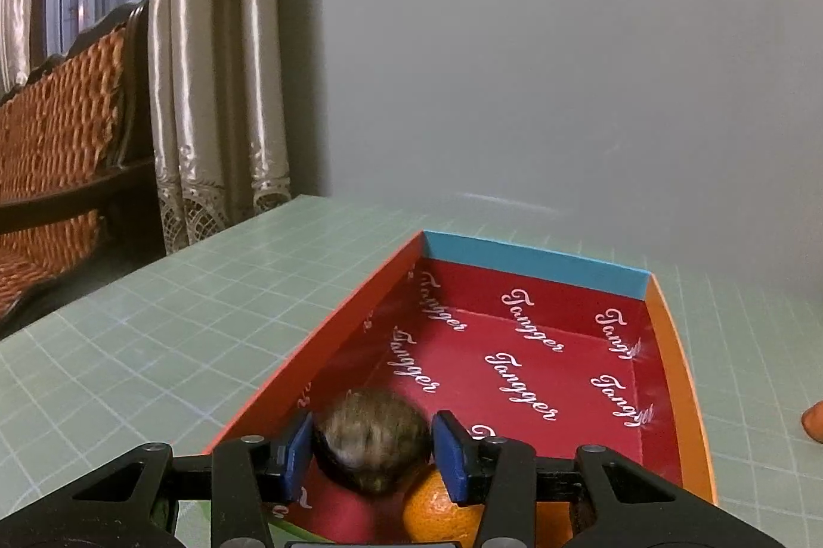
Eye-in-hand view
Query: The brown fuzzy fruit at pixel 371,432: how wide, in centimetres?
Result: Measured across, the brown fuzzy fruit at pixel 371,432 comes to 3.6 cm.
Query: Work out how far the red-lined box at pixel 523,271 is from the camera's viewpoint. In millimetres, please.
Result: The depth of the red-lined box at pixel 523,271 is 293 mm.
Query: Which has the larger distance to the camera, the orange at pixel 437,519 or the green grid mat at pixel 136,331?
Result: Looking at the orange at pixel 437,519 and the green grid mat at pixel 136,331, the one further back is the green grid mat.
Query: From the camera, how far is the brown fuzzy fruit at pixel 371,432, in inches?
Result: In this image, the depth of the brown fuzzy fruit at pixel 371,432 is roughly 5.2 in.
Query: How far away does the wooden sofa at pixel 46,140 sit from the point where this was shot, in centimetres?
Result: The wooden sofa at pixel 46,140 lies at roughly 83.9 cm from the camera.
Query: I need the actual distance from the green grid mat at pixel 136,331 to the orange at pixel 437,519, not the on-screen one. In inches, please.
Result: Measured point to point, the green grid mat at pixel 136,331 and the orange at pixel 437,519 are 10.5 in apart.
